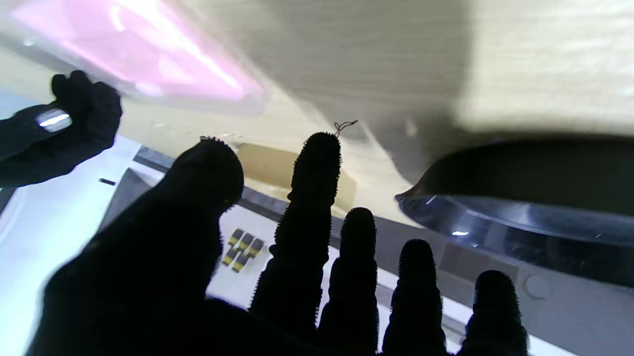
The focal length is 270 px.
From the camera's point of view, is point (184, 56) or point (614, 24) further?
point (184, 56)

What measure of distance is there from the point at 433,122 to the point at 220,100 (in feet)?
0.49

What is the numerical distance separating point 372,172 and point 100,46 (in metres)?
0.22

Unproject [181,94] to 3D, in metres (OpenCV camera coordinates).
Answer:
(-0.114, -0.071, 0.219)

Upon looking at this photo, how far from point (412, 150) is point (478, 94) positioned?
68 mm

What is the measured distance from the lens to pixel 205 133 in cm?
31.6

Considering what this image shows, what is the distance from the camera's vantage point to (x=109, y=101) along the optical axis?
0.827 feet

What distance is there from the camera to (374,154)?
0.644 ft

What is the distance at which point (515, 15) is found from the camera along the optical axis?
0.07 meters

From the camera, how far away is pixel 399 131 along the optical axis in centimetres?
15.2

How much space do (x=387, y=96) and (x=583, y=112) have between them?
0.07m

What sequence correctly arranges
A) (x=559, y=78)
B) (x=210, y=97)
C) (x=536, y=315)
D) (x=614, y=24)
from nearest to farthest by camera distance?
(x=614, y=24)
(x=559, y=78)
(x=210, y=97)
(x=536, y=315)

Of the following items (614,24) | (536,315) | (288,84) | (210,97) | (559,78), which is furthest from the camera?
(536,315)

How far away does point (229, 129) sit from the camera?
26.7 cm

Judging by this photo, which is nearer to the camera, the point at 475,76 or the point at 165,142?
the point at 475,76

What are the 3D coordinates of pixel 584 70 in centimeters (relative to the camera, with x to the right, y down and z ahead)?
(7.7, -3.3, 7.8)

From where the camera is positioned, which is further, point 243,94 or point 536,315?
point 536,315

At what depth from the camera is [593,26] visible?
0.07 m

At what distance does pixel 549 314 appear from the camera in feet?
1.37

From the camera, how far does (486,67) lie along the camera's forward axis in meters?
0.09

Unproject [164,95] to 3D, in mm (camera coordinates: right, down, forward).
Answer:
(-138, -75, 235)

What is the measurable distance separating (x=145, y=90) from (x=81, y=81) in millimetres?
63

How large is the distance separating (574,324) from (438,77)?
51.8 centimetres
